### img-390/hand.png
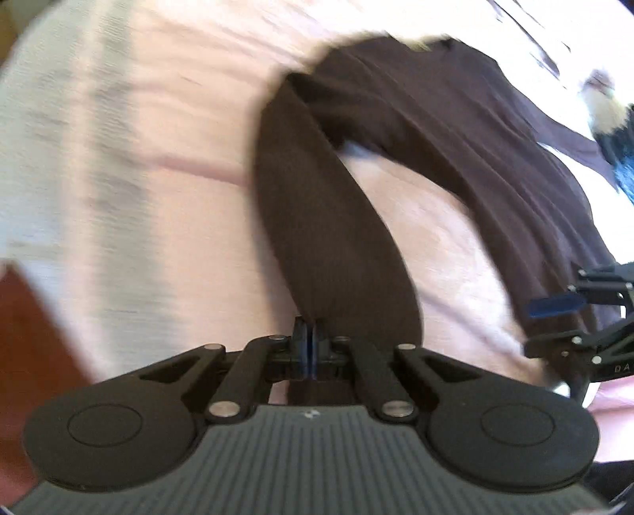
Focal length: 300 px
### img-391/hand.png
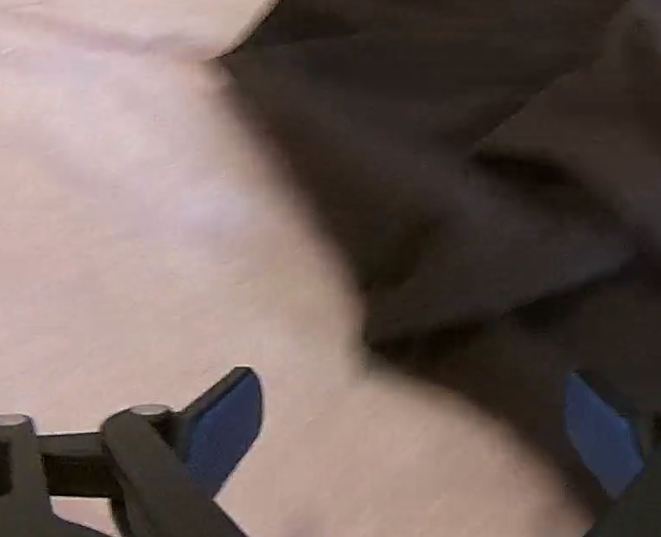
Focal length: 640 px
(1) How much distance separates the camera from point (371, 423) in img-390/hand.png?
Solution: 5.9 cm
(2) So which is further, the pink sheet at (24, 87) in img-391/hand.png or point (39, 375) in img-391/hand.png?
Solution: the pink sheet at (24, 87) in img-391/hand.png
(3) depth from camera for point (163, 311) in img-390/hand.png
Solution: 21.7 cm
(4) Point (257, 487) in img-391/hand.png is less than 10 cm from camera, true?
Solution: no
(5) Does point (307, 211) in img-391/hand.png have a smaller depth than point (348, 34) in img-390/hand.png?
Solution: yes
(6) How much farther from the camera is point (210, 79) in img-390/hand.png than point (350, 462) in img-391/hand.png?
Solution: 6.8 cm
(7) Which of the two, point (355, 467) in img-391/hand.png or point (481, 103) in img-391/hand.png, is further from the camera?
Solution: point (481, 103) in img-391/hand.png
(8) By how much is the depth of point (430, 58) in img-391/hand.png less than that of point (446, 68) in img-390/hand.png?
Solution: 9.7 cm
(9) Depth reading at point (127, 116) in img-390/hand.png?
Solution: 26.7 cm
